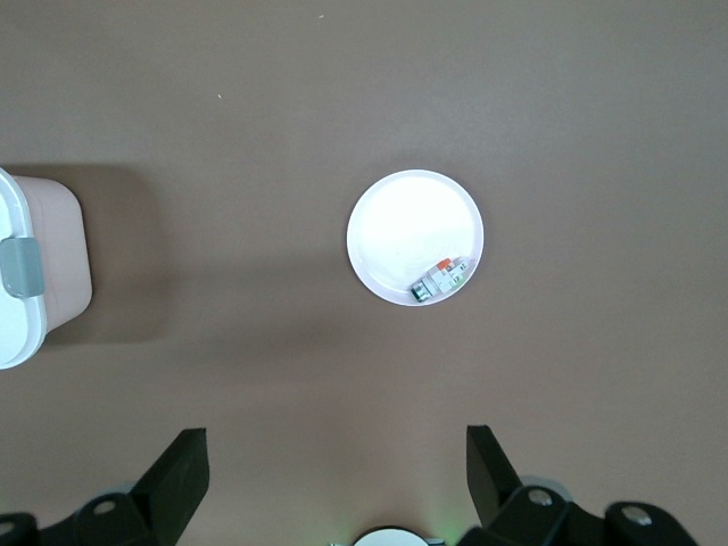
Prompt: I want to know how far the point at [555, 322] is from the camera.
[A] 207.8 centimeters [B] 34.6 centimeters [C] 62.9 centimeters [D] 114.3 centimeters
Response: C

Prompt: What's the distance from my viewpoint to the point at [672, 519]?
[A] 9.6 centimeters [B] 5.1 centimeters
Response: A

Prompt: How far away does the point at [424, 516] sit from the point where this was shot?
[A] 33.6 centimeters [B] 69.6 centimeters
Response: B

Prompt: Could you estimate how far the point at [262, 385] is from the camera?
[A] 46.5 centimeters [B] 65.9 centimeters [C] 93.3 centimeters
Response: B

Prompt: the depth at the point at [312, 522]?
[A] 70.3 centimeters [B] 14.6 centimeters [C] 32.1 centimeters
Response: A

